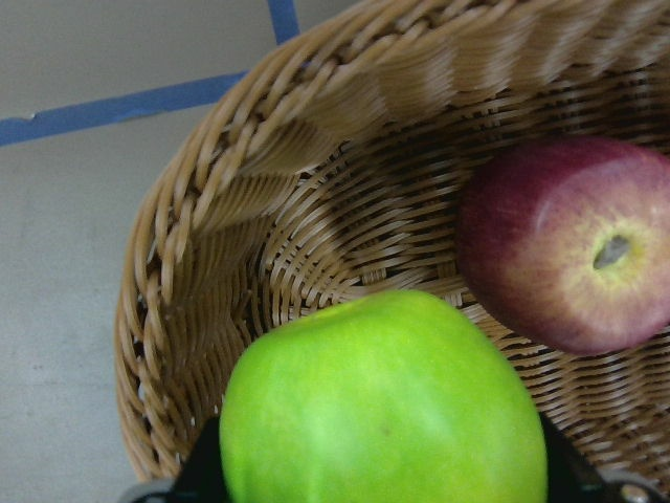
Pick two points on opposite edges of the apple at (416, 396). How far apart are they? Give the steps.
Real span ≈ 8.9 cm
Edges: (225, 396), (530, 396)
Span in pixels = 530 - 225 = 305 px
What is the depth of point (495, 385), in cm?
13.1
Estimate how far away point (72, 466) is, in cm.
23.2
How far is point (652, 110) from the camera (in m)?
0.21
